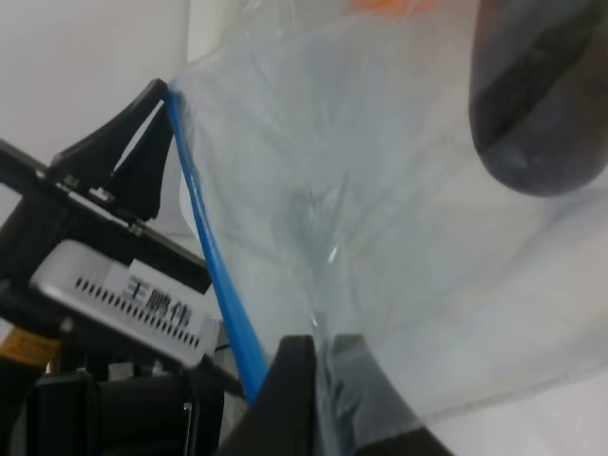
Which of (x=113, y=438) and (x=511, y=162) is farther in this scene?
(x=113, y=438)

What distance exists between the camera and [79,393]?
0.561 m

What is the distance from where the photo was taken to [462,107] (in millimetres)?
249

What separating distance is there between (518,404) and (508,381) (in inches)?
0.42

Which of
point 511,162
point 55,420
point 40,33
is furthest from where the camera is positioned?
point 40,33

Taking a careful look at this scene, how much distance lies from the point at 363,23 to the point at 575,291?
173mm

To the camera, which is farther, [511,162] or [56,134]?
[56,134]

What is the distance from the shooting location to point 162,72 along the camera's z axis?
33.13 inches

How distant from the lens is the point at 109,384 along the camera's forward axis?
605 mm

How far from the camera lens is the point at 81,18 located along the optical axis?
77.6 cm

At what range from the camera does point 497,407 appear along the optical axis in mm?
276

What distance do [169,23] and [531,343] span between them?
28.04 inches

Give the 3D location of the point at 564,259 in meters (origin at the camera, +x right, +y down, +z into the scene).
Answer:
(0.111, 0.012, 0.245)

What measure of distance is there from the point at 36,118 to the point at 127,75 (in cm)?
14.4

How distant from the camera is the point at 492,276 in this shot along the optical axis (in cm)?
27.8

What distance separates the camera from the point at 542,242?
25.5 centimetres

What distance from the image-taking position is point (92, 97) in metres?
0.831

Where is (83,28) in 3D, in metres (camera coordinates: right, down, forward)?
(-0.296, -0.275, 0.782)

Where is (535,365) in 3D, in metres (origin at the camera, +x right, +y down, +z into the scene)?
(0.102, 0.059, 0.254)

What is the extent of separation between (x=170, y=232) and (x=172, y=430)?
398 mm

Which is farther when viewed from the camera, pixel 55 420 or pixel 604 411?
pixel 55 420

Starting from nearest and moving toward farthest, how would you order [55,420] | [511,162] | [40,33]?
1. [511,162]
2. [55,420]
3. [40,33]

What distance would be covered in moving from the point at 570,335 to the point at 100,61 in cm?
74.8
